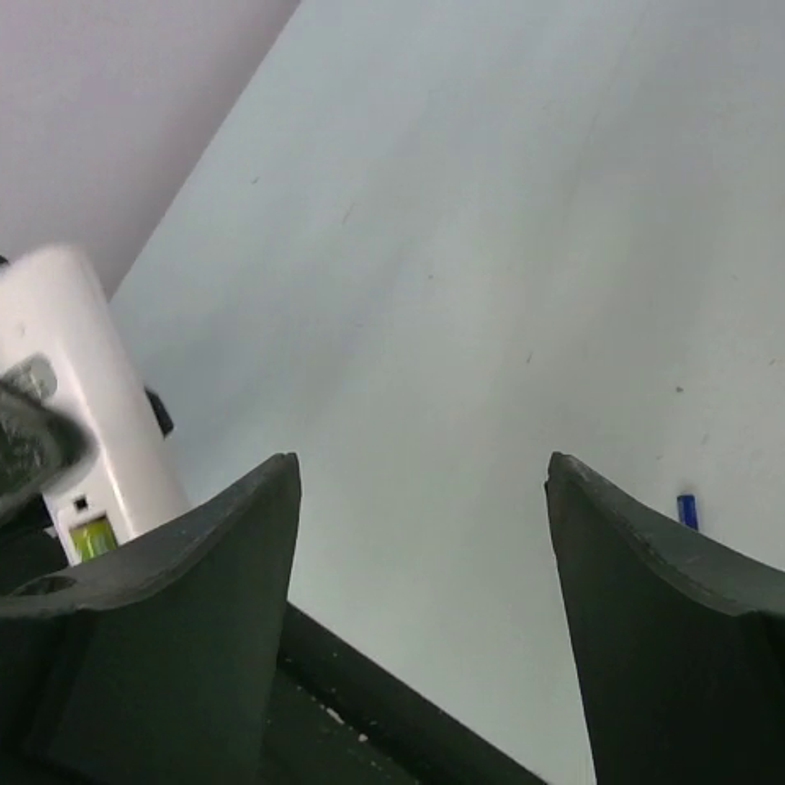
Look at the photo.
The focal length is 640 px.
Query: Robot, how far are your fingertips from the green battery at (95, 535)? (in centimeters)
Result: 9.7cm
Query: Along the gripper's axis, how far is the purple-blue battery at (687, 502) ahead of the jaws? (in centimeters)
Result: 10.9cm
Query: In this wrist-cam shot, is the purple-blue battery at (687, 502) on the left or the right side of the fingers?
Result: right
